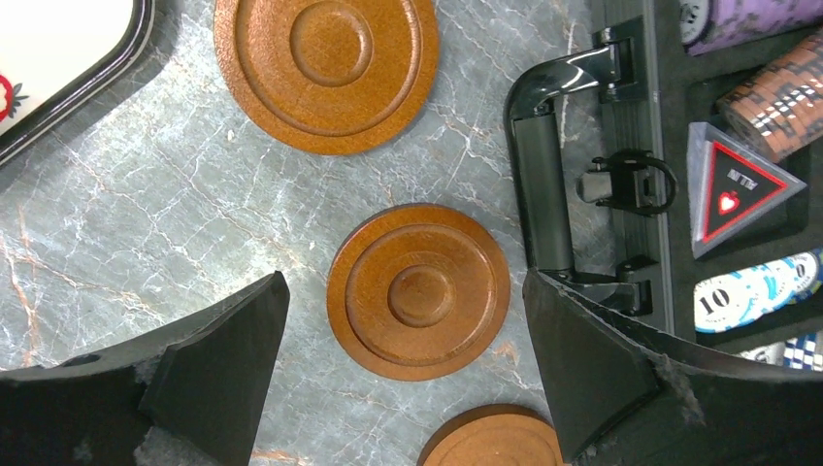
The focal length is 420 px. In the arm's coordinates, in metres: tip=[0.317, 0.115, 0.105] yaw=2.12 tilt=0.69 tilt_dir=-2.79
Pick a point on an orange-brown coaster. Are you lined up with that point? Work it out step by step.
Orange-brown coaster: at (418, 276)
Going straight down, the gripper lands at: (381, 232)
Offset right in the picture ≈ 0.022 m
Offset up in the picture ≈ -0.030 m
Picture right, in the arm's axes = (cos(yaw), sin(yaw)) = (cos(2.12), sin(2.12)) = (-0.522, 0.853)
Picture up, in the arm's axes = (-sin(yaw), cos(yaw)) = (-0.853, -0.522)
Move = offset right × picture right + offset up × picture up = 0.022 × (-0.522, 0.853) + (-0.030) × (-0.853, -0.522) = (0.014, 0.034) m
Goal = tip + move = (0.317, 0.115) + (0.014, 0.034) = (0.331, 0.149) m
Distance to move = √(0.014² + 0.034²) = 0.037 m
Lined up (within 0.02 m)? 0.037 ≥ 0.02, so no
